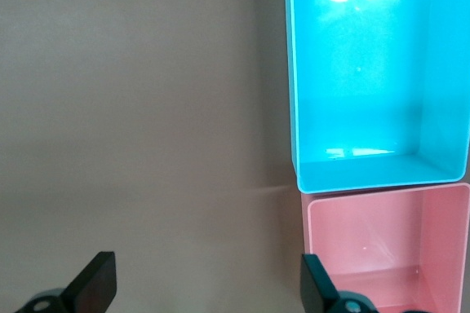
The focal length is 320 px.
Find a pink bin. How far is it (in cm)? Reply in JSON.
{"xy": [390, 246], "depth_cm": 58.7}
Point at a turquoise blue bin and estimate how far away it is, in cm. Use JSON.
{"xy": [385, 23], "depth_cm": 48.0}
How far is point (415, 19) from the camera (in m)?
0.479
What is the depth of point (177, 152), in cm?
53.5
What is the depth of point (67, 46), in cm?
48.8
